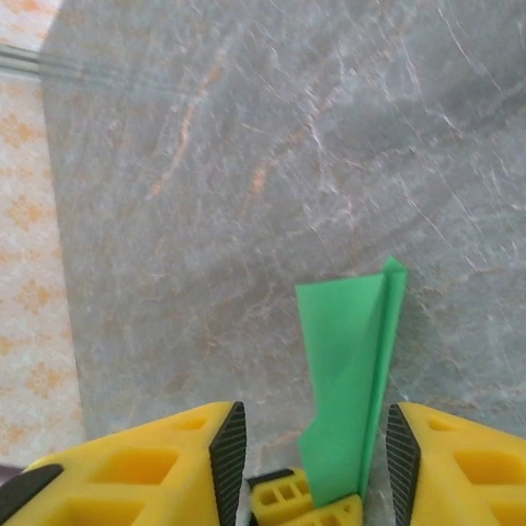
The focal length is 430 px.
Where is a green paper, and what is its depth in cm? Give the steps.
Pixel: (349, 315)
Endpoints: (351, 278), (354, 493)
Apparent size = √((354 − 351)² + (493 − 278)²) = 215 px
Actual size ≈ 12.6 cm
Depth = focal length × actual size ÷ apparent size = 430 × 12.6 ÷ 215 = 25.2 cm
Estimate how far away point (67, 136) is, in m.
0.612
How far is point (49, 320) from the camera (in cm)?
73.2
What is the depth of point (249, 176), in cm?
30.3
